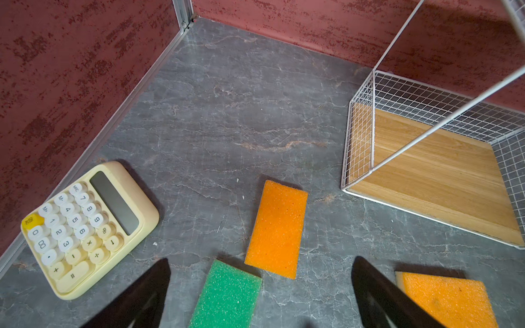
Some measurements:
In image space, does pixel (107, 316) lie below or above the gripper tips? In the image, pixel (107, 316) is below the gripper tips.
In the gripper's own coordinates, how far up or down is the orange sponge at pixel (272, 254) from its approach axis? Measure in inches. It's 5.1 in down.
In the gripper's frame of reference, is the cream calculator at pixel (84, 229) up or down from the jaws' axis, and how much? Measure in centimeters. Move 8.9 cm down.
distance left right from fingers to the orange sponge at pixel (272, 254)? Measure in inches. It's 0.7 in right.
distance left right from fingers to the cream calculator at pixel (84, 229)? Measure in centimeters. Just about 22.2 cm left.
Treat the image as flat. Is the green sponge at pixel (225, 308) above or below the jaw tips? The green sponge at pixel (225, 308) appears below the jaw tips in the image.
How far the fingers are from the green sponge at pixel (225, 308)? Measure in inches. roughly 6.9 in
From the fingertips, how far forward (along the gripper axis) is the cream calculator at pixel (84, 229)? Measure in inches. 4.6 in or so.
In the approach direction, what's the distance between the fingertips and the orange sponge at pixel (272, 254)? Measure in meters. 0.111 m forward.
